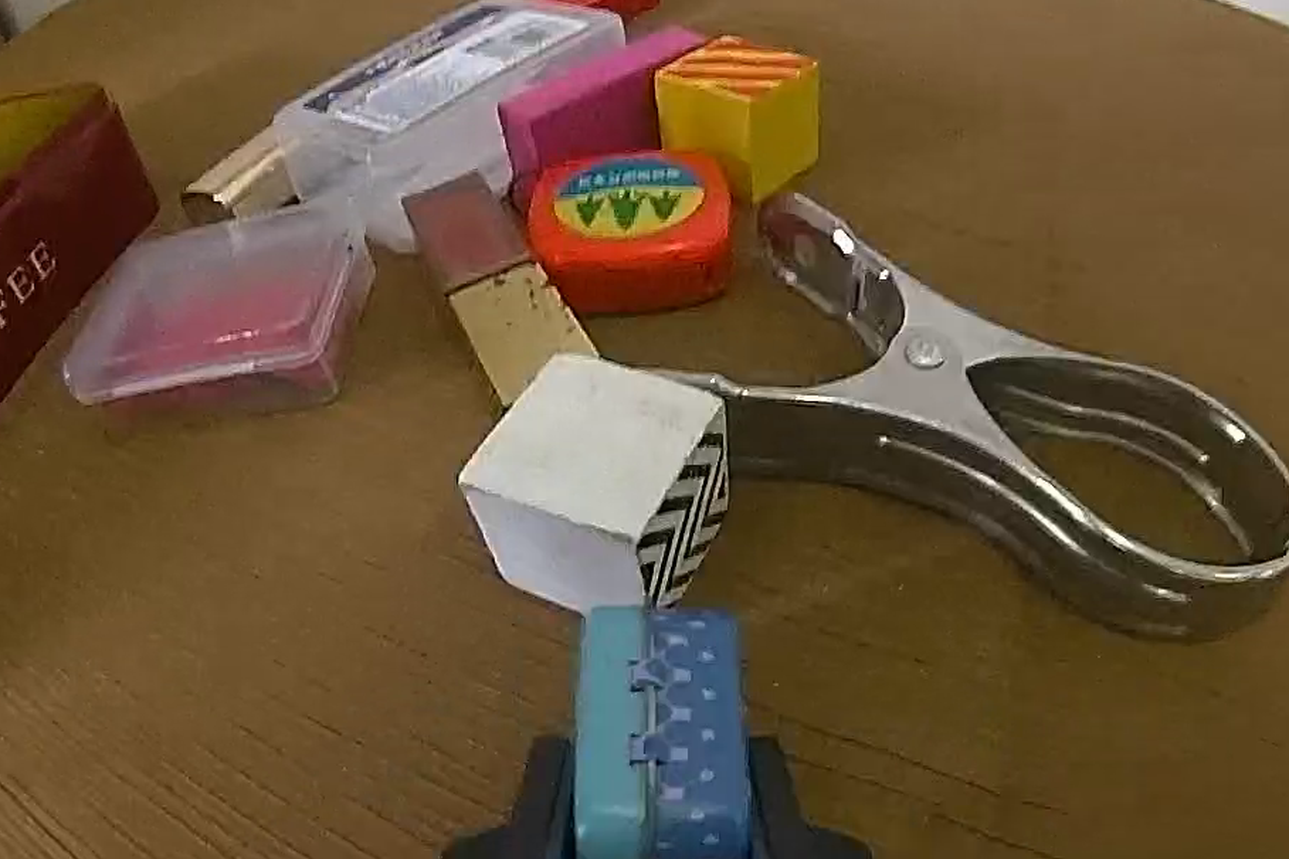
Input: Along the viewing direction, how far away is the pink block, in cm? A rough figure will do.
Output: 20
Input: Before I pick it up, is the red tape measure wider than 3 cm?
Output: Yes
Input: Please tell me the depth of the blue tin as seen from the camera. In cm, please. A rough figure will do.
Output: 10
Input: nearer the camera? the tabletop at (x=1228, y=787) or the yellow striped cube
Output: tabletop
